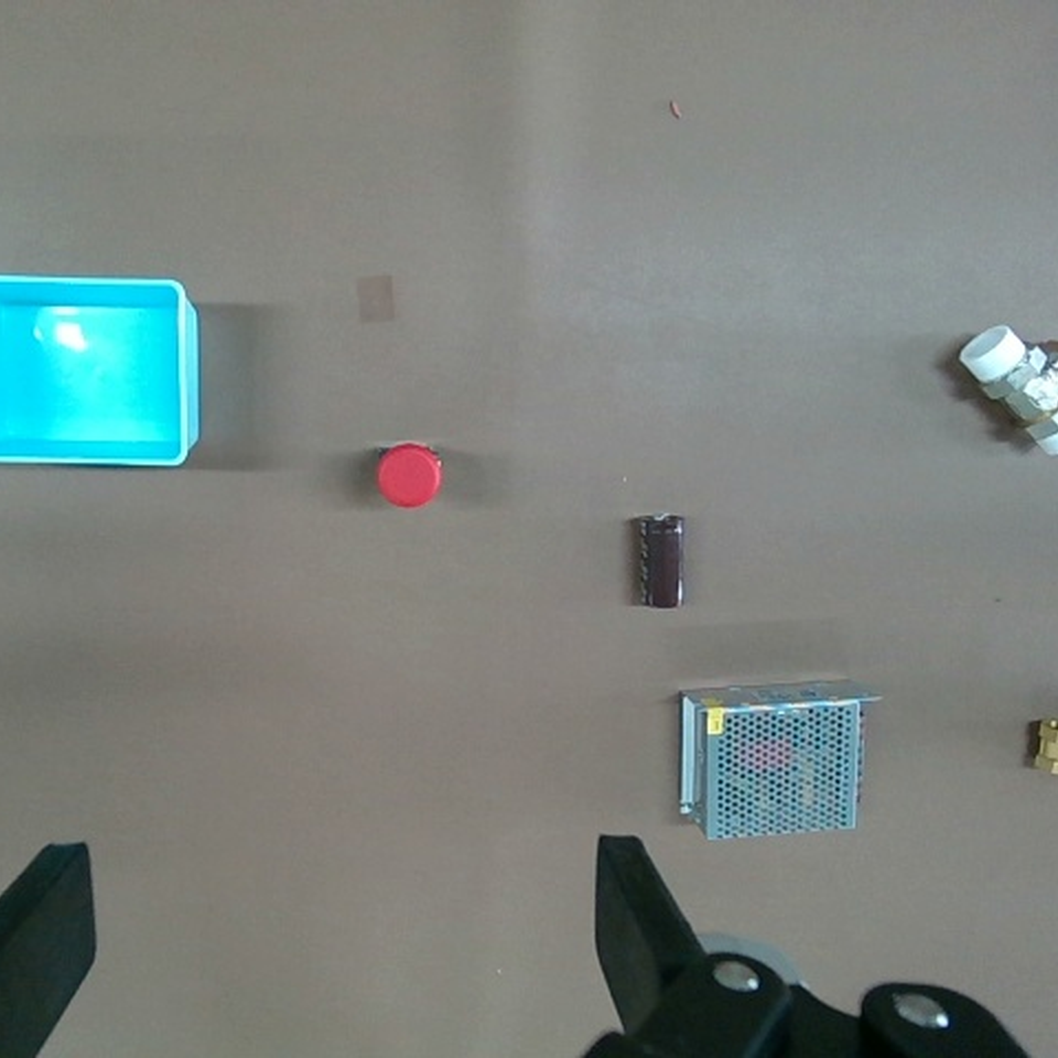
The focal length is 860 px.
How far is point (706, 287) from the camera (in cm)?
57.8
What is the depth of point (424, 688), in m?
0.623
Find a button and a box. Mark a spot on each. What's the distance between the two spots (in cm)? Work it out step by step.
Button: pixel (411, 472), depth: about 52.3 cm
Box: pixel (192, 375), depth: about 55.1 cm
Gap in the image plane: about 15.5 cm
Depth gap = 55.1 - 52.3 = 2.8 cm
Straight-line distance = sqrt(gap in the image plane^2 + depth gap^2) = sqrt(15.5^2 + 2.8^2) = 15.8 cm
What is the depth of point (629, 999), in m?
0.128
